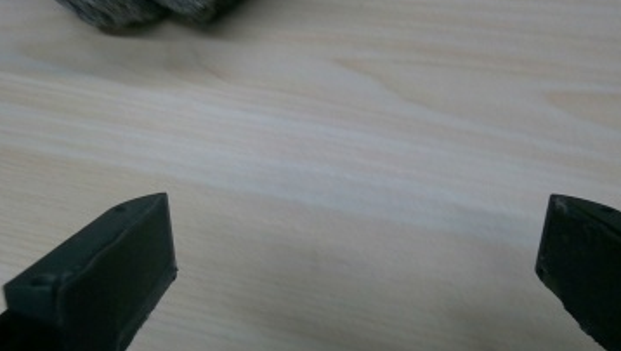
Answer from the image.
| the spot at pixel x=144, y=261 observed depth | 7.3 cm |
